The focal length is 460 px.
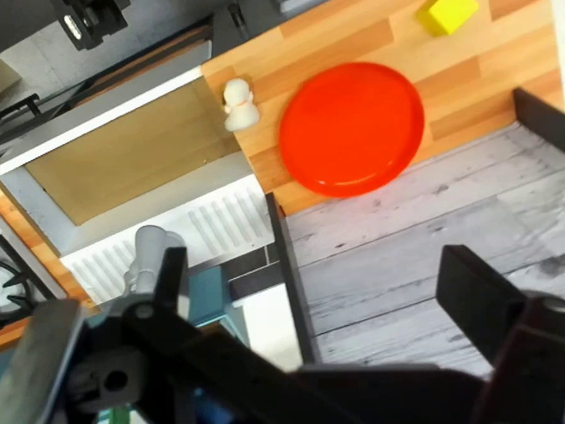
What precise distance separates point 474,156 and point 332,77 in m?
0.211

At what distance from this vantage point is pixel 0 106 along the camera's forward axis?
1.013 metres

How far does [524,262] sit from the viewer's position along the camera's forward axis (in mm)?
462

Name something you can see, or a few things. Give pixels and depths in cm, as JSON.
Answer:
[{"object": "tap", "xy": [150, 250], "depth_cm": 65.9}]

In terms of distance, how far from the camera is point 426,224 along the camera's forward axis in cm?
54.9

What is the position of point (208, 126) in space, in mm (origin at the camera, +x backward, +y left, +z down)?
(-699, 113, -130)

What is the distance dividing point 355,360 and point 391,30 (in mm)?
373

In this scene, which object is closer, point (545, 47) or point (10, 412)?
point (10, 412)

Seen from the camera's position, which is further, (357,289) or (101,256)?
(101,256)

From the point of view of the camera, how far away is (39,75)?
1049mm

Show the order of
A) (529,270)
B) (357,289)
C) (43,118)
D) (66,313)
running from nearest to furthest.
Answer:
1. (66,313)
2. (529,270)
3. (357,289)
4. (43,118)

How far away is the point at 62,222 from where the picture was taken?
70.8 cm

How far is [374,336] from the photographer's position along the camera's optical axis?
0.443 metres

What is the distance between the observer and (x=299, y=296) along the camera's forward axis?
0.471 metres

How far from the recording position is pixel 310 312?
494mm

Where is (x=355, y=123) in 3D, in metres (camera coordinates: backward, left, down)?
(-0.597, -0.090, -0.112)

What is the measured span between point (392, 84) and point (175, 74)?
0.270m

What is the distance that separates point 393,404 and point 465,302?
7.1 centimetres
